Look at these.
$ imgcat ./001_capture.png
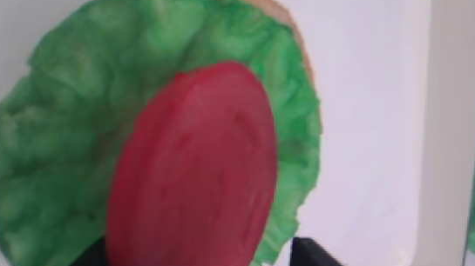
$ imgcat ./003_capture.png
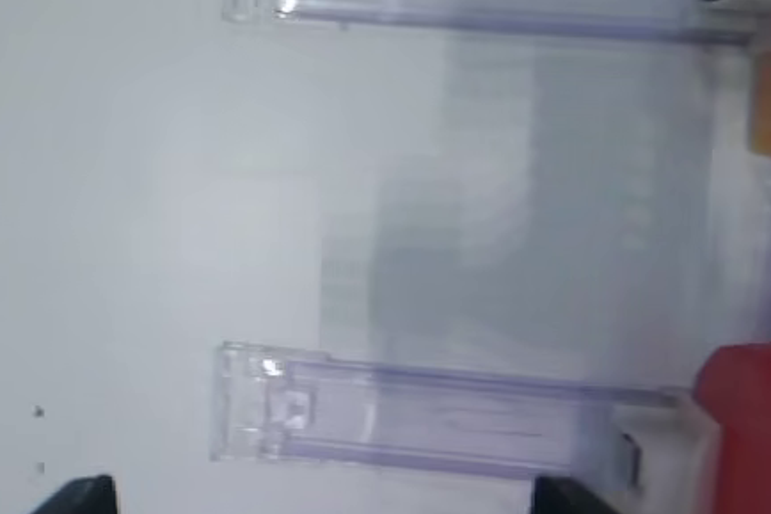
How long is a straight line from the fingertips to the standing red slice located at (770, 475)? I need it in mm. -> ~131 mm
